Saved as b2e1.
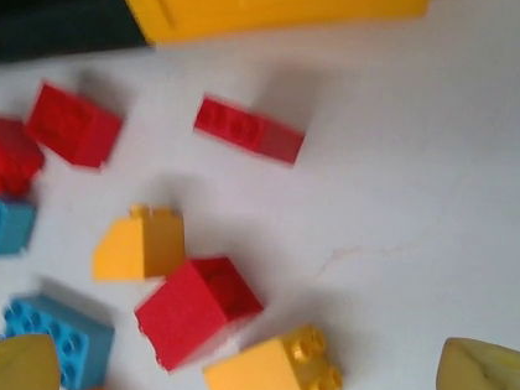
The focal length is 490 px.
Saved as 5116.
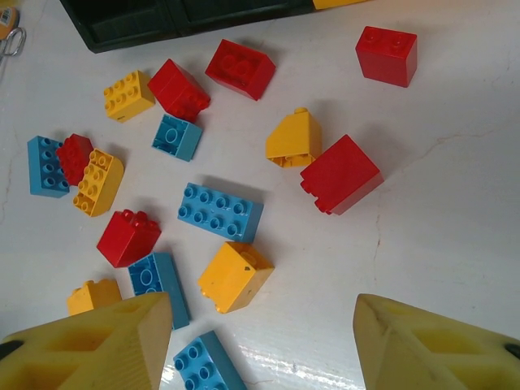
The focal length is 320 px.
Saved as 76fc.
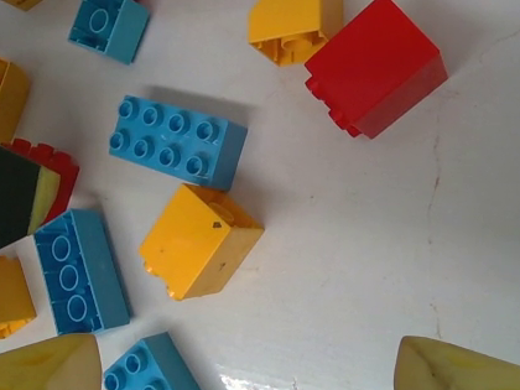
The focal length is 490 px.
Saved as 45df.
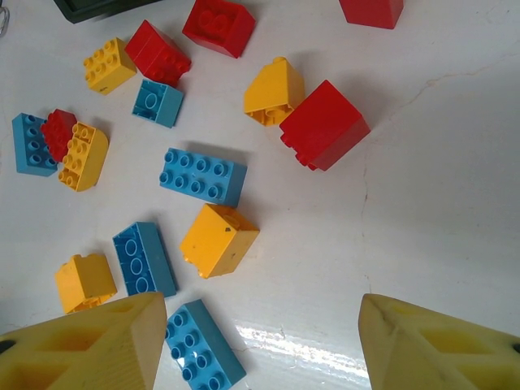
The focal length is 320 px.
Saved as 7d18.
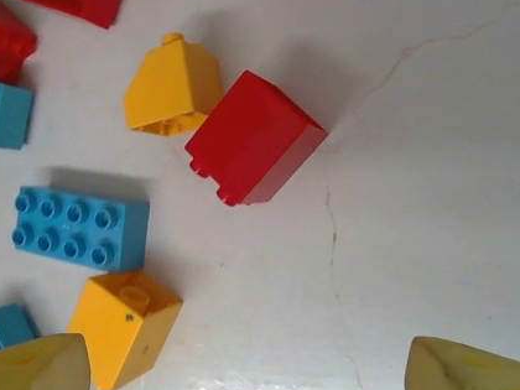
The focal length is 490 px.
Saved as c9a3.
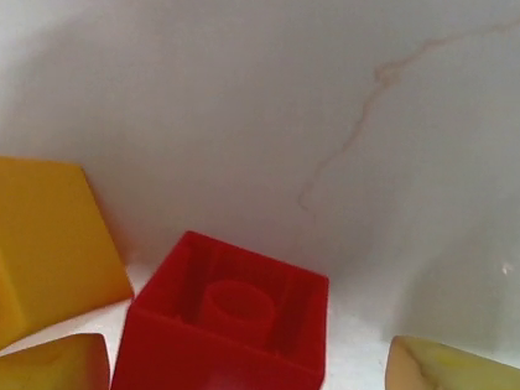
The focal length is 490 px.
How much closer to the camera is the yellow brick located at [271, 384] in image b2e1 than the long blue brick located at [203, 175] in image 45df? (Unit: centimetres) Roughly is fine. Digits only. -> 5
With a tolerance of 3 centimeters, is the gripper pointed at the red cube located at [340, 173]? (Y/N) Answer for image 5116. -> N
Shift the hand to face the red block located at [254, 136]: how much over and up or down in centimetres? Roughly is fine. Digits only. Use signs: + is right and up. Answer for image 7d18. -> [0, 1]
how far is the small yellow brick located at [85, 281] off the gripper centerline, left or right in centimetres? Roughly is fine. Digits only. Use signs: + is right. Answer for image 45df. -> -15
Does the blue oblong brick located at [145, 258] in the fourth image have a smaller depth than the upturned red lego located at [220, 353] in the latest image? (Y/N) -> N
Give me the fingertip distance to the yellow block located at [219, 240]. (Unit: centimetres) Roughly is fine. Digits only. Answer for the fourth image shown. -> 11
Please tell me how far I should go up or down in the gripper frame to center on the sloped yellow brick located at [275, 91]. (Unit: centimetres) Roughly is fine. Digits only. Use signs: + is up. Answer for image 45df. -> 4
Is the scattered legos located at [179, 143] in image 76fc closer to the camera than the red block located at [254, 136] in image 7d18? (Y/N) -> N
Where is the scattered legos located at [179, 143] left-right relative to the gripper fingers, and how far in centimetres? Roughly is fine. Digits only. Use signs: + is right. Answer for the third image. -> -3
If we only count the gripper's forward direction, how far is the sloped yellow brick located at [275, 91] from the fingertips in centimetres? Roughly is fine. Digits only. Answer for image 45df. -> 14
